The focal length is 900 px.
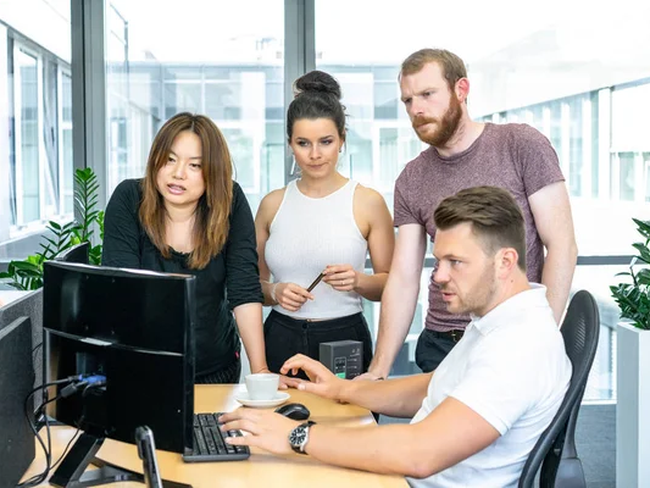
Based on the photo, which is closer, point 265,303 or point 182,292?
point 182,292

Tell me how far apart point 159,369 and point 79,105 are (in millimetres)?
3526

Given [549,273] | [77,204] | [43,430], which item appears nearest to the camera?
[43,430]

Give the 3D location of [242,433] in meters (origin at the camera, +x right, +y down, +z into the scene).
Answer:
(-0.19, 0.43, 2.05)

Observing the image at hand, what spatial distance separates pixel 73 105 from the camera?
494cm

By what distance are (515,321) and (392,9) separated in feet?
11.1

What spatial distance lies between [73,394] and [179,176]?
804 mm

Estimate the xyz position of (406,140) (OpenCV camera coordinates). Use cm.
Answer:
(46, -58, 508)

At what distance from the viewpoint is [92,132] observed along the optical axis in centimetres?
496

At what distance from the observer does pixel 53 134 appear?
16.3 ft

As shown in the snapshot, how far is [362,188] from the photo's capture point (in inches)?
122

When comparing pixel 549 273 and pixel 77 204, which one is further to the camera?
pixel 77 204

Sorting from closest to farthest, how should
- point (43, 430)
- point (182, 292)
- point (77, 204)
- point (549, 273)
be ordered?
point (182, 292), point (43, 430), point (549, 273), point (77, 204)

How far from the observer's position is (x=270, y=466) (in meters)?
1.91

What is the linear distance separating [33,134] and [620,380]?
3.27 meters

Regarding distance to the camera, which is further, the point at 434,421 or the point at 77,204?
the point at 77,204

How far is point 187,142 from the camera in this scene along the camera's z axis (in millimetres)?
2508

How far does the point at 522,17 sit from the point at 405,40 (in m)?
0.67

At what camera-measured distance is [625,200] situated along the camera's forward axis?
515 cm

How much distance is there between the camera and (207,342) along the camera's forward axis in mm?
2612

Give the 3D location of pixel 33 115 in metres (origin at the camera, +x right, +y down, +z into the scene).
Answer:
(-1.60, -0.70, 4.93)

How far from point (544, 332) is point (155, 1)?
3.67 m

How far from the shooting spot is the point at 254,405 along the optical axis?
2297 millimetres
